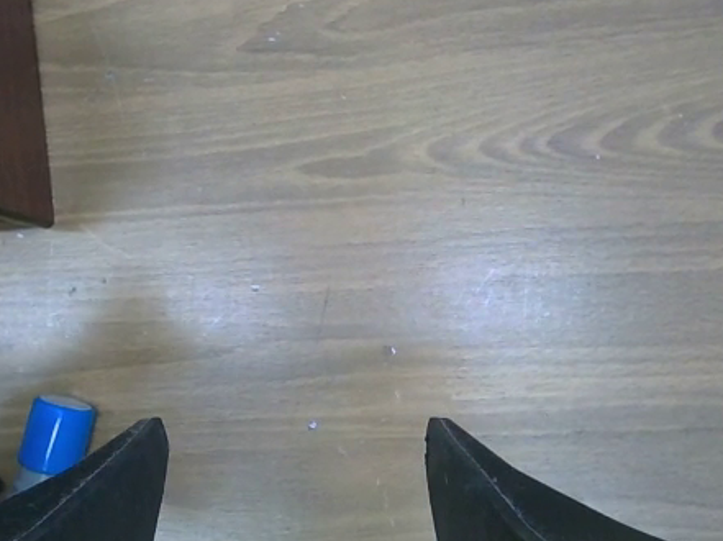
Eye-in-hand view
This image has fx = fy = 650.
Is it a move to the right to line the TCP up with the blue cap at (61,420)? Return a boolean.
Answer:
false
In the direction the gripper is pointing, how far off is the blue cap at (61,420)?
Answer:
80 millimeters.
